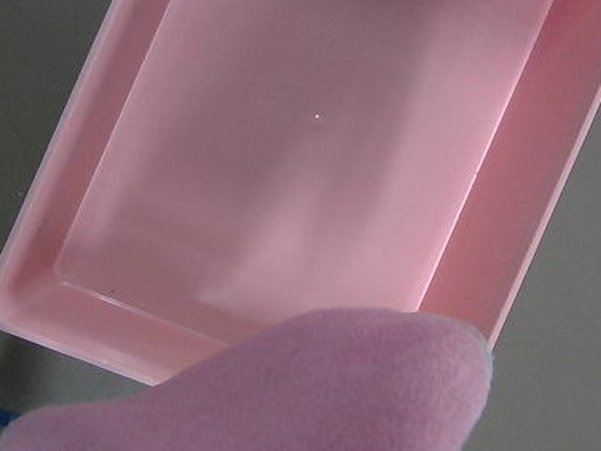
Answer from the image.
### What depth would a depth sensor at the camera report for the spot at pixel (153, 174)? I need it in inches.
17.7

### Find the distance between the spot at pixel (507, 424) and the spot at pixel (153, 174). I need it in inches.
11.3

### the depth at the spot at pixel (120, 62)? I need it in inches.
15.6

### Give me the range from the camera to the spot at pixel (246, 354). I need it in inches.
9.2

